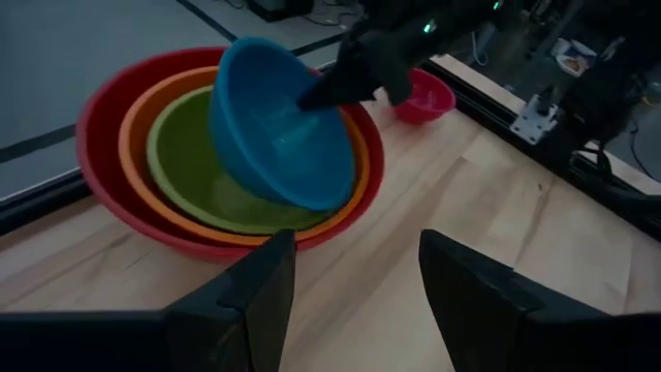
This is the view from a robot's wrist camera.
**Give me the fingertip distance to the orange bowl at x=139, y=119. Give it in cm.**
around 27.4 cm

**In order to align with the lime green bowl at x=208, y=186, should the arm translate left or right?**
left

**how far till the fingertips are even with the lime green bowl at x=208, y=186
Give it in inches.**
around 8.9 in

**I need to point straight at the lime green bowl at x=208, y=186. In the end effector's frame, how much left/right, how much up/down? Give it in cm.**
left 13.9 cm; down 5.8 cm

